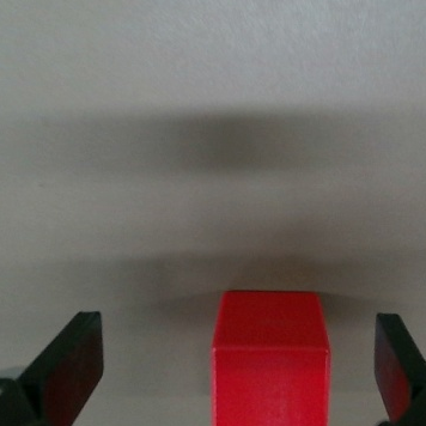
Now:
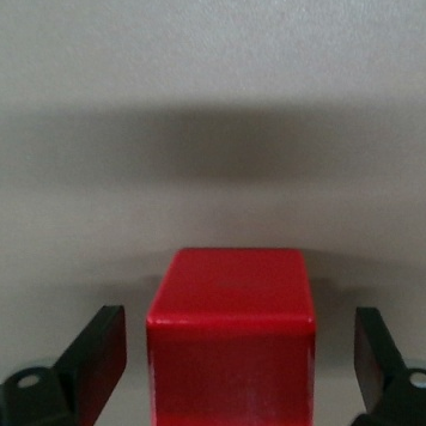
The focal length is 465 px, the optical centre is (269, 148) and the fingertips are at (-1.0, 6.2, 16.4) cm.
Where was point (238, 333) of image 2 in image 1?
[274, 361]
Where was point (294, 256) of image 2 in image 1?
[313, 298]
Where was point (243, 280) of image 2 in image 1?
[275, 319]
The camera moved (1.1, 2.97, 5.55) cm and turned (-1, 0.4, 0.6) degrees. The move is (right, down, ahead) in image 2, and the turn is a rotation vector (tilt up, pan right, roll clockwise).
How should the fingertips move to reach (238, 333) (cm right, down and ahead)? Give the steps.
In image 1: (274, 361)
Lens distortion: small
Corrected for the turn = (274, 361) rotated by (1, -0.4, -0.6) degrees = (273, 351)
Shift in x = 273 - 238 = 35 px
Pixels from centre = 273 - 269 = 4 px
Depth = (focal length × move right - pixels from centre × move ahead) / shift = (465 × 1.1 - 4 × 5.55) / 35 = (511.5 - 22.2) / 35 = 489.3 / 35 = 14.0 cm
Right of the camera = (x - centre x) × depth / focal length = (238 - 269) × 14.0 / 465 = -0.9 cm
Down from the camera = (y - centre y) × depth / focal length = (333 - 148) × 14.0 / 465 = 5.6 cm
From the fingertips = (right, down, depth) - fingertips = (-0.9, 5.6, 14.0) - (-1.0, 6.2, 16.4) = (0.1, -0.6, -2.4) cm
Is that point where the fingertips would close? yes
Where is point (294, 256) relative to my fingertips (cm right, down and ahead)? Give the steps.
In image 1: (313, 298)
Lens distortion: small
Corrected for the turn = (313, 298) rotated by (1, -0.4, -0.6) degrees = (311, 289)
Shift in y = 289 - 256 = 33 px
Pixels from centre = 289 - 148 = 141 px
Depth = (focal length × move down - pixels from centre × move ahead) / shift = (465 × 2.97 - 141 × 5.55) / 33 = (1381.05 - 782.55) / 33 = 598.5 / 33 = 18.1 cm
Right of the camera = (x - centre x) × depth / focal length = (294 - 269) × 18.1 / 465 = 1.0 cm
Down from the camera = (y - centre y) × depth / focal length = (256 - 148) × 18.1 / 465 = 4.2 cm
From the fingertips = (right, down, depth) - fingertips = (1.0, 4.2, 18.1) - (-1.0, 6.2, 16.4) = (2.0, -2.0, 1.7) cm
Is that point where the fingertips would close? no
